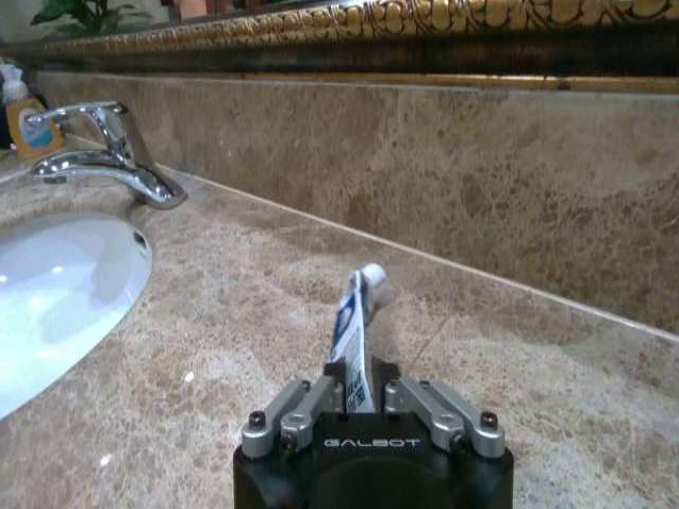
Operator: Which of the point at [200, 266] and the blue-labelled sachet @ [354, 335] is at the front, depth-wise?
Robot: blue-labelled sachet @ [354, 335]
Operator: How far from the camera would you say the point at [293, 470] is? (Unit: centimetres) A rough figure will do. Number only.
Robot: 12
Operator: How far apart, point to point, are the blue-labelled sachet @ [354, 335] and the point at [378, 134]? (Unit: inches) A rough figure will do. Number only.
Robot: 7
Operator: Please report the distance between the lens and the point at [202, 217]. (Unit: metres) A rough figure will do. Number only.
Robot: 0.48
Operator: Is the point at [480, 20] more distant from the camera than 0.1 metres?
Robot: Yes.
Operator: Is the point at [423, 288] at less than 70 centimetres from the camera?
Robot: Yes.
